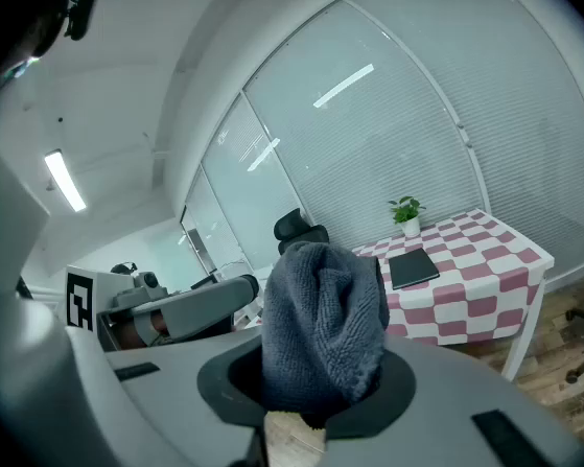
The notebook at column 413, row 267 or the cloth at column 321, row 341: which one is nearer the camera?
The cloth.
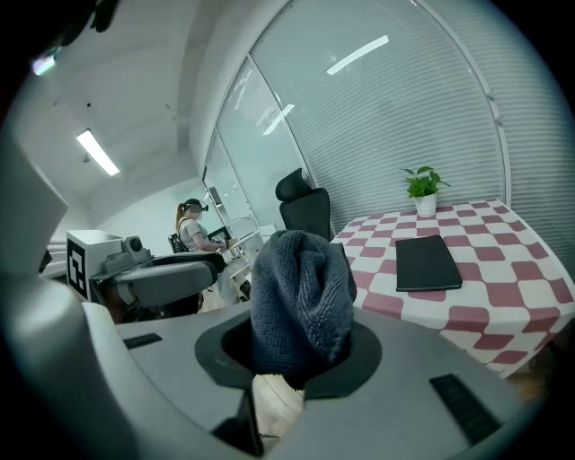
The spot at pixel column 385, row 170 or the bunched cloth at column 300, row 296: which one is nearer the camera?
The bunched cloth at column 300, row 296.
